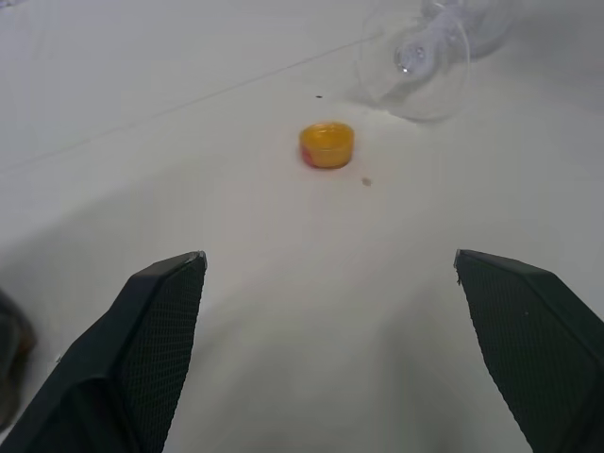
Test: the cap width greater than 6 centimetres? True or false?
Answer: False.
How far is the cap from me, looking through this camera? A rough figure will do. Tell me briefly.
Answer: Around 20 centimetres.
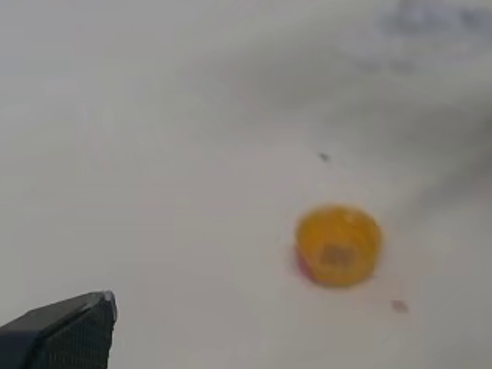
Test: the small yellow cap width greater than 4 centimetres? True or false?
Answer: False.
How far is the small yellow cap from me, looking through this camera? A rough figure will do. Tell me briefly.
Answer: Around 21 centimetres.
